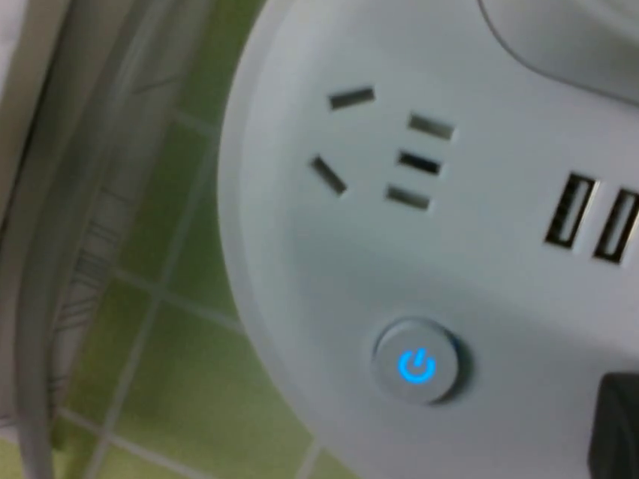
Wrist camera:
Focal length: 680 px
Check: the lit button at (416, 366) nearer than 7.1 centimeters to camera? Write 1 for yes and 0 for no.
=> 0
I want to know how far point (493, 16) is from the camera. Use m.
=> 0.107 meters
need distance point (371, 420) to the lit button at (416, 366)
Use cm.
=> 1.5 centimeters
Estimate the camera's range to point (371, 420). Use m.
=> 0.126 meters
